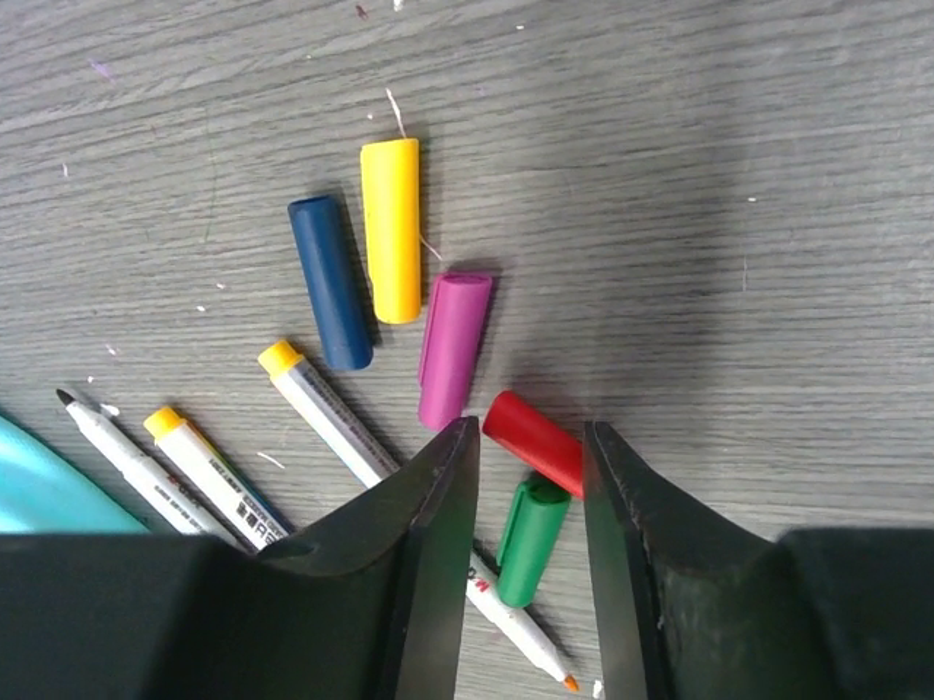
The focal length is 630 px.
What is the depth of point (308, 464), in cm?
19.2
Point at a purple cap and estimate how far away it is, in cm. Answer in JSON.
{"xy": [463, 288], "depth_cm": 13.8}
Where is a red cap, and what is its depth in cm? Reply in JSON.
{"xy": [518, 429], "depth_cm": 14.9}
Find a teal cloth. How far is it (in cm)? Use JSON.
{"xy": [8, 487], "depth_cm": 21.6}
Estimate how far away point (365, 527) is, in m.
0.082
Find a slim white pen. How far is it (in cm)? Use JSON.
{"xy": [149, 480], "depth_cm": 20.8}
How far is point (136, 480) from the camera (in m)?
0.208
